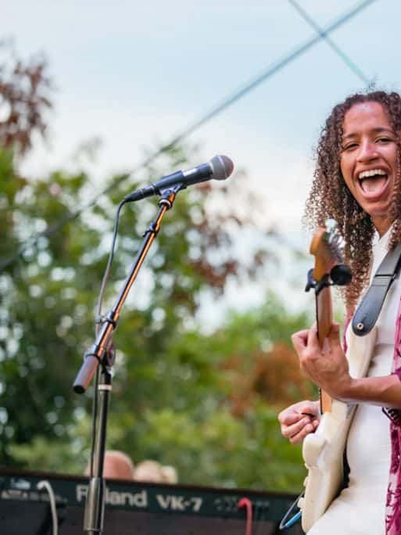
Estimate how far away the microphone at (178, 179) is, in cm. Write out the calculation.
Opposite edges: (126, 195), (233, 169)
Actual span parallel to the image plane: about 33.2 cm
Span in the image = sqrt((233 - 126)^2 + (195 - 169)^2) = 110 px
Focal length: about 2010 px
Depth = focal length * actual span / span in the image = 2010 * 33.2 / 110 = 606.7 cm
